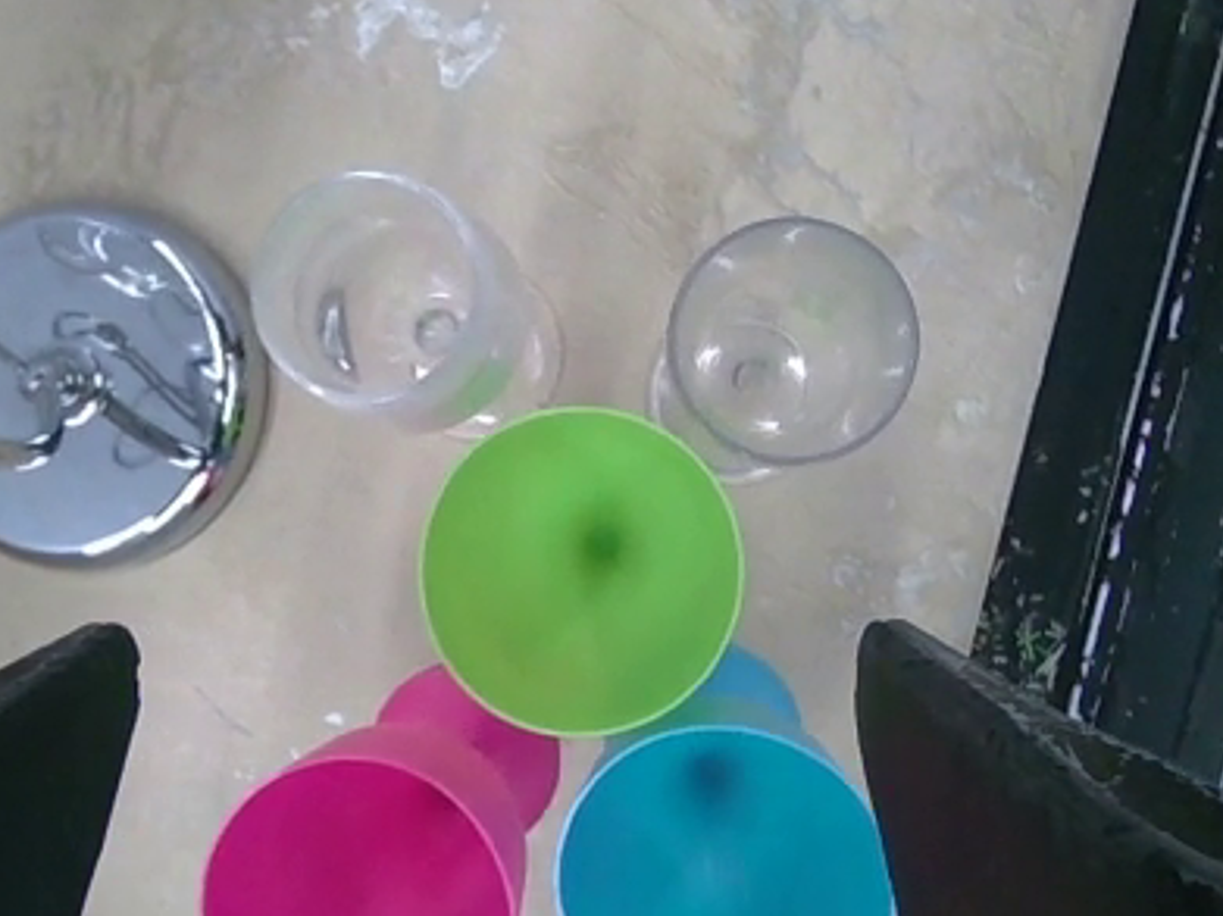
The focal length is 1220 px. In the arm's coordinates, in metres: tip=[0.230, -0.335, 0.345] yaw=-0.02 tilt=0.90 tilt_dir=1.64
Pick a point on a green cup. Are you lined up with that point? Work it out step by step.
Green cup: pixel (583, 561)
Where the gripper would land if lowered vertically: (606, 573)
Error right in the image ~ -0.007 m
Error up in the image ~ 0.003 m
Image right, in the arm's axes = (cos(yaw), sin(yaw)) = (cos(-0.02), sin(-0.02)) = (1.000, -0.020)
Image up, in the arm's axes = (-sin(yaw), cos(yaw)) = (0.020, 1.000)
Move = error right * image right + error up * image up = -0.007 * (1.000, -0.020) + 0.003 * (0.020, 1.000) = (-0.007, 0.003) m
New position = tip + move = (0.230, -0.335) + (-0.007, 0.003) = (0.223, -0.332) m
Length of the move = sqrt((-0.007)**2 + 0.003**2) = 0.008 m
Lined up (within 0.02 m)? 0.008 < 0.02, so yes
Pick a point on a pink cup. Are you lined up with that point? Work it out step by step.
Pink cup: pixel (367, 873)
Where the gripper would land if lowered vertically: (606, 573)
Error right in the image ~ -0.081 m
Error up in the image ~ -0.099 m
Image right, in the arm's axes = (cos(yaw), sin(yaw)) = (cos(-0.02), sin(-0.02)) = (1.000, -0.020)
Image up, in the arm's axes = (-sin(yaw), cos(yaw)) = (0.020, 1.000)
Move = error right * image right + error up * image up = -0.081 * (1.000, -0.020) + (-0.099) * (0.020, 1.000) = (-0.083, -0.097) m
New position = tip + move = (0.230, -0.335) + (-0.083, -0.097) = (0.147, -0.432) m
Length of the move = sqrt((-0.083)**2 + (-0.097)**2) = 0.128 m
Lined up (within 0.02 m)? 0.128 >= 0.02, so no
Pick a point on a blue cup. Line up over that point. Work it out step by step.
Blue cup: pixel (720, 858)
Where the gripper would land if lowered vertically: (606, 573)
Error right in the image ~ 0.033 m
Error up in the image ~ -0.093 m
Image right, in the arm's axes = (cos(yaw), sin(yaw)) = (cos(-0.02), sin(-0.02)) = (1.000, -0.020)
Image up, in the arm's axes = (-sin(yaw), cos(yaw)) = (0.020, 1.000)
Move = error right * image right + error up * image up = 0.033 * (1.000, -0.020) + (-0.093) * (0.020, 1.000) = (0.031, -0.094) m
New position = tip + move = (0.230, -0.335) + (0.031, -0.094) = (0.261, -0.429) m
Length of the move = sqrt(0.031**2 + (-0.094)**2) = 0.099 m
Already lined up (within 0.02 m)? 0.099 >= 0.02, so no
